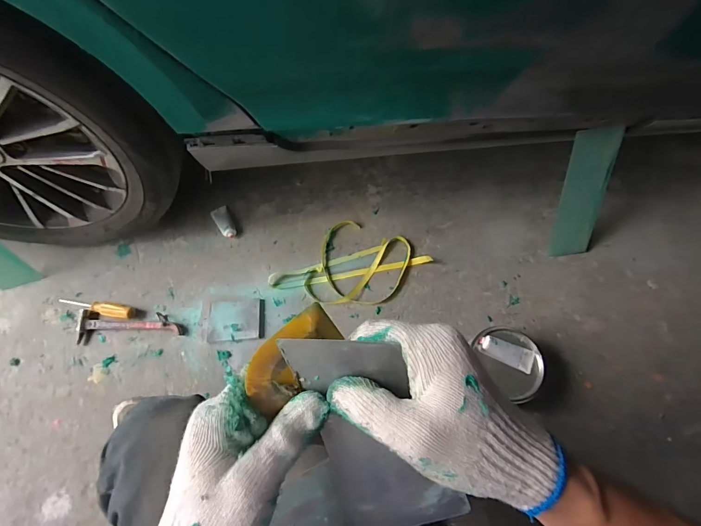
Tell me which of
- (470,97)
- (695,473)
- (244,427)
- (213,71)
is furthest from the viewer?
(695,473)

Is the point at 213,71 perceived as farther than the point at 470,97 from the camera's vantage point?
No

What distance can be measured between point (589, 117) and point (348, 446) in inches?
30.15

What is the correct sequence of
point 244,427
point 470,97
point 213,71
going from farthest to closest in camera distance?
1. point 470,97
2. point 213,71
3. point 244,427

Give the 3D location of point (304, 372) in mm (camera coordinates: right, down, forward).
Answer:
(-28, 68, 226)

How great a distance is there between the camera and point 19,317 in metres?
0.854

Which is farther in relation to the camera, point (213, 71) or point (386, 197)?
point (386, 197)

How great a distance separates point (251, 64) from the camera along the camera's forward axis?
0.551 m

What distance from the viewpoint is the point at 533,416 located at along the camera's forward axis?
75.9 centimetres

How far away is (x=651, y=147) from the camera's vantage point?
957 mm

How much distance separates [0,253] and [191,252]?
39.5cm

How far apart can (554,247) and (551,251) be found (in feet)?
0.042

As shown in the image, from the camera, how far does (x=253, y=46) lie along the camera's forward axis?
1.763 ft

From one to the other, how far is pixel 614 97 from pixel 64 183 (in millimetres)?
1083

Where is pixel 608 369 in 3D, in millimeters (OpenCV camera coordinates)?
(562, 232, 790)

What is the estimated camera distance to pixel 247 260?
914 mm

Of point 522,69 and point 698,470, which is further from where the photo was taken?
point 698,470

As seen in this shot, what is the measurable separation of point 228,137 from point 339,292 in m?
0.413

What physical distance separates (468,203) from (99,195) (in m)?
0.890

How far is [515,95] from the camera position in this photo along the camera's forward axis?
0.640 m

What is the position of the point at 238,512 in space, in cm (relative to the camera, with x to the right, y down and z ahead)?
(-5.8, 12.9, 18.8)

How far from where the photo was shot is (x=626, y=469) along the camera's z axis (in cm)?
72.0

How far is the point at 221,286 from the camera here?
0.887 m
